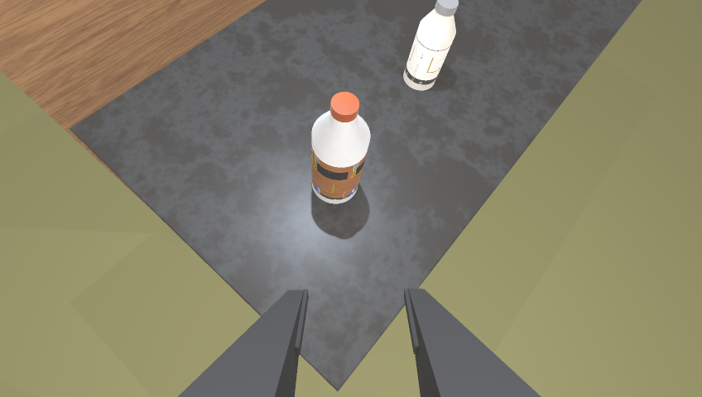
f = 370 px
Operator: From this vantage point, how far off is the bottle at 338,150?
Robot: 41.7cm
Operator: how about the spot at 359,287, is it farther than 74cm from the camera
Robot: no
Operator: How far back from the lens is the spot at 581,198?
Robot: 164.1cm
Operator: camera to the spot at 470,303 distance pls
Robot: 140.9cm
Operator: For this image, determine the depth of the spot at 181,205.
Robot: 52.2cm
